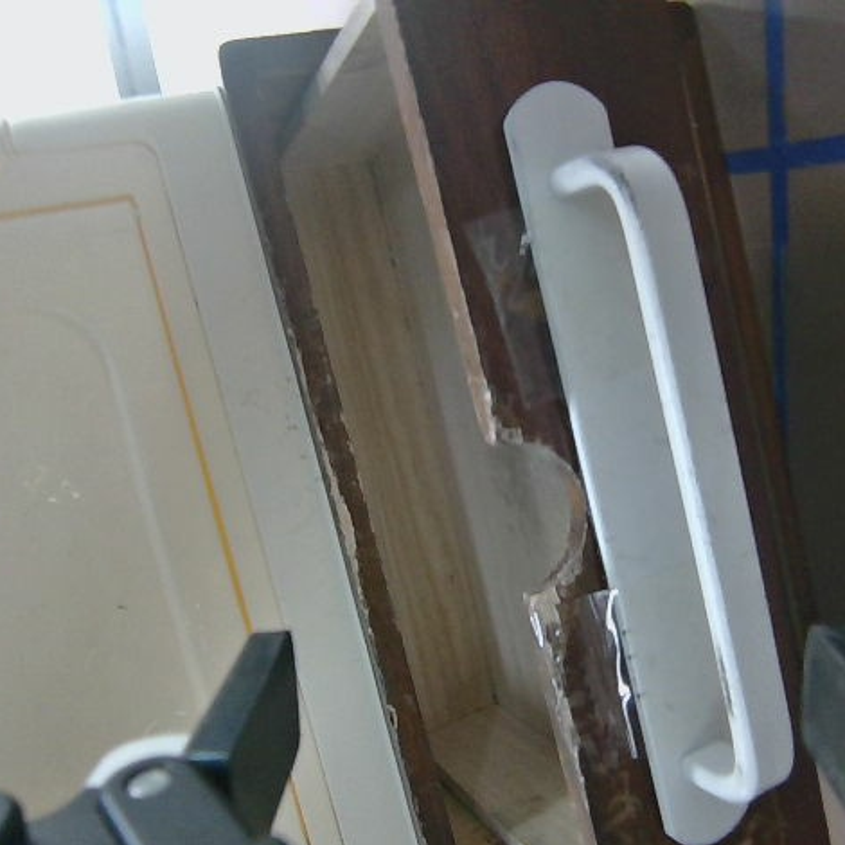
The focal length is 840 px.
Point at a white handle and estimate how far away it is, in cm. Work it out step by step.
Location: (630, 432)
Edge pixels: (584, 473), (733, 440)
Size in the image = √((733 - 584)² + (473 - 440)²) = 153 px
Actual size ≈ 3.7 cm
Distance from the camera = focal length · actual size / size in the image = 840 · 3.7 / 153 = 20.3 cm
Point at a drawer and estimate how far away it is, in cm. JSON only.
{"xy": [367, 124], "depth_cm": 32.0}
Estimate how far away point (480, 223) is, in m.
0.196
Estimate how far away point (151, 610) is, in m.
0.296
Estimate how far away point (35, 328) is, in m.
0.281
